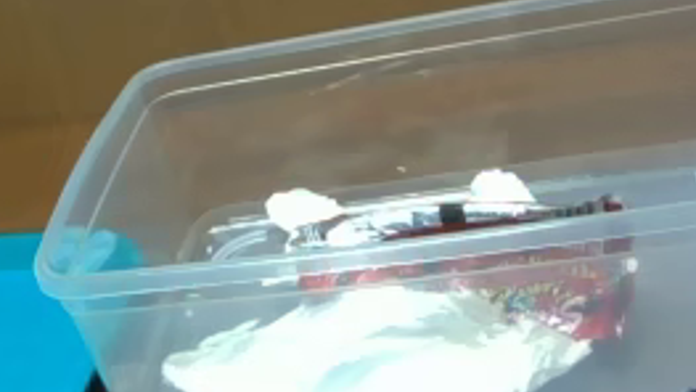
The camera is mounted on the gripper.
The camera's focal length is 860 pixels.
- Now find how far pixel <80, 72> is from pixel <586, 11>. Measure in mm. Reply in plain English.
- Taking depth into account, pixel <586, 11> and pixel <80, 72> are 395 millimeters apart.
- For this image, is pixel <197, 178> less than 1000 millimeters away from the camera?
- Yes
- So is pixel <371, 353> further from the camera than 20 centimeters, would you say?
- Yes
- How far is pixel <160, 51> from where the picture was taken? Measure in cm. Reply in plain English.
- Looking through the camera, pixel <160, 51> is about 63.0 centimeters away.
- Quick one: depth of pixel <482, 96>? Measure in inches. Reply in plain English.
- The camera sees pixel <482, 96> at a depth of 17.1 inches.
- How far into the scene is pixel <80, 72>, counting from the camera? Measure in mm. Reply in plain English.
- Looking through the camera, pixel <80, 72> is about 644 millimeters away.
